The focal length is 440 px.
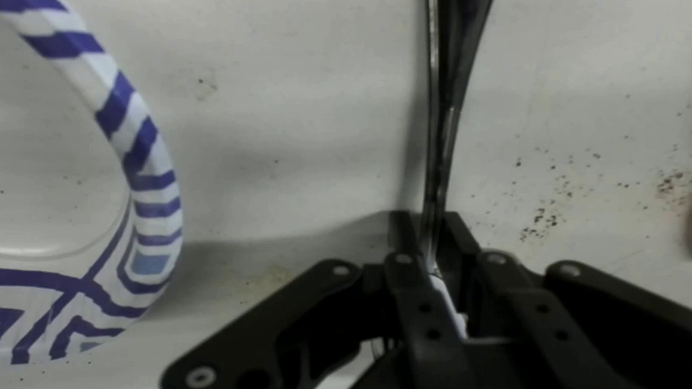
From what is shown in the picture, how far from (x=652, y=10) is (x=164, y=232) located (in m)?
0.157

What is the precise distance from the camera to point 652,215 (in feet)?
0.571

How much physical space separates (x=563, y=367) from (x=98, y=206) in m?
0.156

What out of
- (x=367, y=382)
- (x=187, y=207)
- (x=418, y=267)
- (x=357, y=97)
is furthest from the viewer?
(x=187, y=207)

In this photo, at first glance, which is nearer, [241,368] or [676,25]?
[241,368]

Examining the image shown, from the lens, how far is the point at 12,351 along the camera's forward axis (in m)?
0.152

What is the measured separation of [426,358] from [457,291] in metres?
0.065

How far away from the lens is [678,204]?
6.74 inches

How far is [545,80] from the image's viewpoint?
0.142m

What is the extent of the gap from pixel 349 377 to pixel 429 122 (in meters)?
0.147

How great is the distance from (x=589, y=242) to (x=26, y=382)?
280 mm

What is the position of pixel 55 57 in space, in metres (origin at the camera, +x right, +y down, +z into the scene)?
(-0.065, -0.030, 0.098)

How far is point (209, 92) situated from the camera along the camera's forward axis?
0.141 meters

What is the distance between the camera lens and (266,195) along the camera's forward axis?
164 millimetres

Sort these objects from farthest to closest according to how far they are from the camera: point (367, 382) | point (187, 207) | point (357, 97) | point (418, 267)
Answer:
point (187, 207), point (357, 97), point (418, 267), point (367, 382)

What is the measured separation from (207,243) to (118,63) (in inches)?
2.91

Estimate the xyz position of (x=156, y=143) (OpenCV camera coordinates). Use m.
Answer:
(-0.049, -0.013, 0.113)

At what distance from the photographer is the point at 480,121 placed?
149 mm

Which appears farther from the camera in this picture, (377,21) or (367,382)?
(377,21)

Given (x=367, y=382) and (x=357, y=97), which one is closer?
(x=367, y=382)

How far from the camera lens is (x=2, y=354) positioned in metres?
0.153

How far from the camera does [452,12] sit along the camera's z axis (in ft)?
0.416

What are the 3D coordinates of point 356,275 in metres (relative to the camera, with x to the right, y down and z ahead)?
(0.003, 0.022, 0.117)
